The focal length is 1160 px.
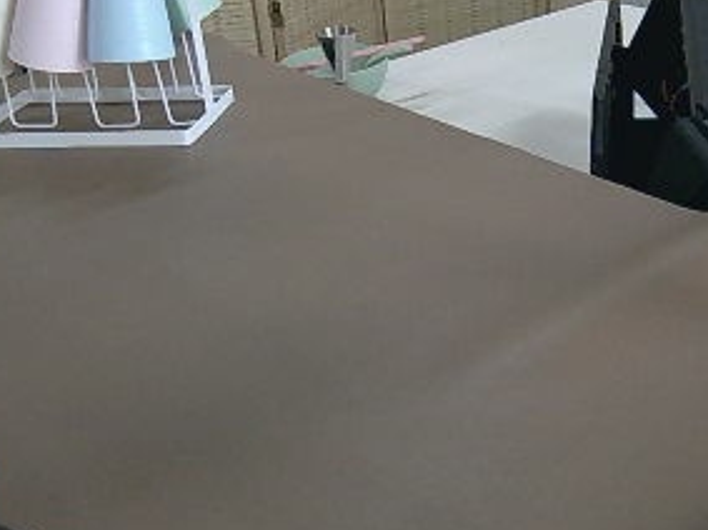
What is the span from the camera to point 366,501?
572 millimetres

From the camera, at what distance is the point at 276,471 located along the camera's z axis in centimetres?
60.5

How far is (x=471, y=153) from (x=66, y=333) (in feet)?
1.246

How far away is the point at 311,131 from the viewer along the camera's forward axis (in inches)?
42.31

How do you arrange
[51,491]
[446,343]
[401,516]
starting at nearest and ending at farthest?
1. [401,516]
2. [51,491]
3. [446,343]

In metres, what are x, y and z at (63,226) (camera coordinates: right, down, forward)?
(-0.227, -0.030, 0.935)

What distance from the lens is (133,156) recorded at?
41.86 inches

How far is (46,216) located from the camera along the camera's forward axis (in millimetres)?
961

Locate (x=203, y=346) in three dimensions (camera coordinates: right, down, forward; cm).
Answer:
(-9.3, 5.1, 73.3)

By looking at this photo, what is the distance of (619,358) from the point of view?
0.662 m

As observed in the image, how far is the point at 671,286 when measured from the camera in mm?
731

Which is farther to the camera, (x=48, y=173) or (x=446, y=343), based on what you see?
(x=48, y=173)

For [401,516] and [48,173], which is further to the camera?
[48,173]

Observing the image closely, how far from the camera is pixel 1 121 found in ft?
3.831

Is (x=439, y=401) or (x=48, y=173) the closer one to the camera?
(x=439, y=401)

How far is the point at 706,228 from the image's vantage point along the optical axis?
31.46 inches

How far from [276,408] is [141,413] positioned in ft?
0.260

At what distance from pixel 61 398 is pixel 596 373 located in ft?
1.032

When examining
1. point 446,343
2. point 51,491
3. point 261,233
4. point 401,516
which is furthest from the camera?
point 261,233

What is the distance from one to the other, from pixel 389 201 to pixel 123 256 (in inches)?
8.07

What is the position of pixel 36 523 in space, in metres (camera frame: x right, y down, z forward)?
(-0.158, 0.130, 0.590)

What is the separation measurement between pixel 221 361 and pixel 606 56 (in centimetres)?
50.8

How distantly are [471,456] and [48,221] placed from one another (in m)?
0.486
